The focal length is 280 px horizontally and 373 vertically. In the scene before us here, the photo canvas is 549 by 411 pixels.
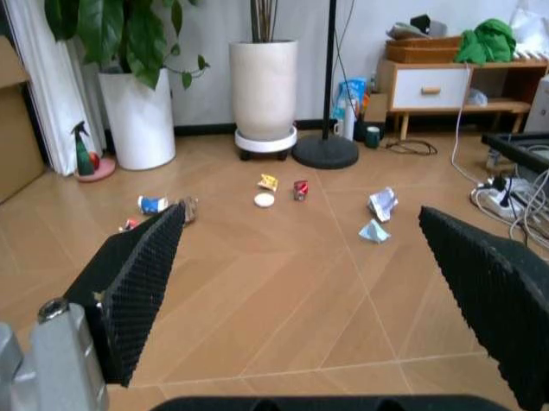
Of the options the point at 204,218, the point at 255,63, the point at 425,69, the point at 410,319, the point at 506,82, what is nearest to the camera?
the point at 410,319

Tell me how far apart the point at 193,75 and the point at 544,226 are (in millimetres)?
2018

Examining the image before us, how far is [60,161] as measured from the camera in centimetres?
153.5

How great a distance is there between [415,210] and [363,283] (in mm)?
510

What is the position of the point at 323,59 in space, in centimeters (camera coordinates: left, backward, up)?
(-35.4, -200.9, 79.3)

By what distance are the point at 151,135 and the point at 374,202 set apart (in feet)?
4.049

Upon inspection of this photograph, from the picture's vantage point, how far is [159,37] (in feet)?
4.490

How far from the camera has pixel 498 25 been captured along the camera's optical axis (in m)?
1.814

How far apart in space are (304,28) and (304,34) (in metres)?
0.029

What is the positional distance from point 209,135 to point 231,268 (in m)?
1.269

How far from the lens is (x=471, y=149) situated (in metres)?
1.799

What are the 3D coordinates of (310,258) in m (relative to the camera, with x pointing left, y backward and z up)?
(-0.132, -1.021, -0.146)

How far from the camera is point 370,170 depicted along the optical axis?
5.200ft

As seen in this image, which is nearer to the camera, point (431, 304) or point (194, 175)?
point (431, 304)

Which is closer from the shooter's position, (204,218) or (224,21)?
(204,218)

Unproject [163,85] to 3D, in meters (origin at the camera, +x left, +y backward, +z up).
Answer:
(0.637, -1.586, 0.520)

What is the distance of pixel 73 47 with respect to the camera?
58.36 inches

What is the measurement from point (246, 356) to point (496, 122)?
233.4 centimetres

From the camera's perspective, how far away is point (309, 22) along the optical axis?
192.5cm

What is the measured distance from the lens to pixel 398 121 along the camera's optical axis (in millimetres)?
2075

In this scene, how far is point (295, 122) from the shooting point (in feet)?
6.993

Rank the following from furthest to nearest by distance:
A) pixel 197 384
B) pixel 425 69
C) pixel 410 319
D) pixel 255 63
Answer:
pixel 425 69, pixel 255 63, pixel 410 319, pixel 197 384

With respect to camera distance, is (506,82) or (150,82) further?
(506,82)
